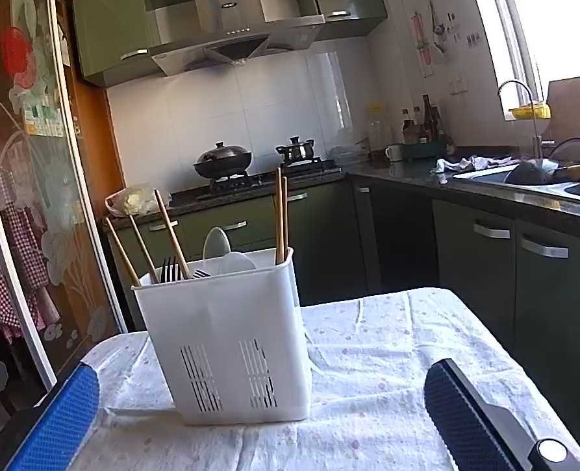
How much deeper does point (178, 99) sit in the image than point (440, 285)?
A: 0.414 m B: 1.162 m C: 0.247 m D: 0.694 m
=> B: 1.162 m
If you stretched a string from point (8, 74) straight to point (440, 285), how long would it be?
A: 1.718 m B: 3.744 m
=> A: 1.718 m
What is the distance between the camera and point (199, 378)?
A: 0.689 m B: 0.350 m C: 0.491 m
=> B: 0.350 m
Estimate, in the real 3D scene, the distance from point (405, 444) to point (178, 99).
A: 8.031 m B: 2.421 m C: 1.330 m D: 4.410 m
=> B: 2.421 m
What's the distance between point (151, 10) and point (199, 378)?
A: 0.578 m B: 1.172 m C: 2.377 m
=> C: 2.377 m
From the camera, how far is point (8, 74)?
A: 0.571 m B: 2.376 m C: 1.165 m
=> C: 1.165 m
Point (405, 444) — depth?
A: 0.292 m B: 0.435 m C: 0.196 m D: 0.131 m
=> A: 0.292 m
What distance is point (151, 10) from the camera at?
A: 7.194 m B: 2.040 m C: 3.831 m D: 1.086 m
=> B: 2.040 m
